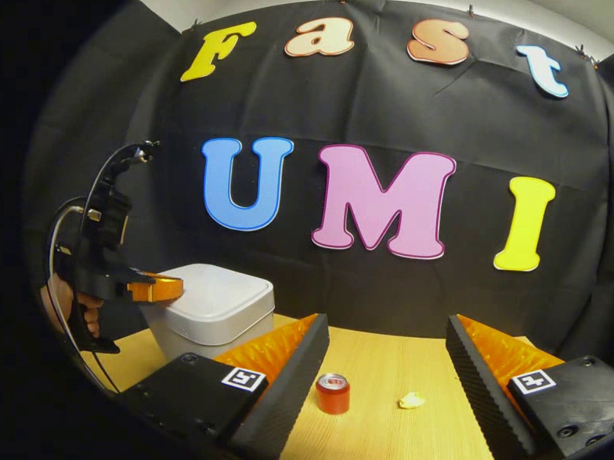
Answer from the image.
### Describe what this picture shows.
A gripper's two jaws reach over a wooden table with a small can and a crumpled scrap on it, while a hand at the left holds another gripper by a white container, in front of a black backdrop with colourful letters spelling "Fast UMI".

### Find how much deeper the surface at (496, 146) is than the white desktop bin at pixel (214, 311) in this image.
It's 6.4 inches deeper.

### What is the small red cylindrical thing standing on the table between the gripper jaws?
A small red can

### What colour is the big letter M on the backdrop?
The letter M is pink.

